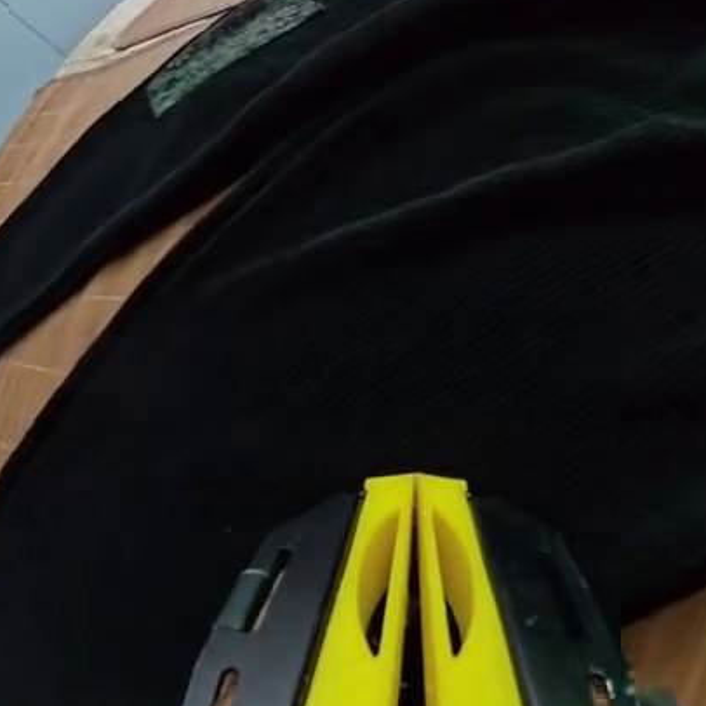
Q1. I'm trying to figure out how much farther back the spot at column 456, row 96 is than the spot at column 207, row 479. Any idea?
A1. 0.060 m

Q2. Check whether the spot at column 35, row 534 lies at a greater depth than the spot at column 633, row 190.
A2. Yes

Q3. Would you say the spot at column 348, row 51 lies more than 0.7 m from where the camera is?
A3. No

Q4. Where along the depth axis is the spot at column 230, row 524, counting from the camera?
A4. 0.328 m

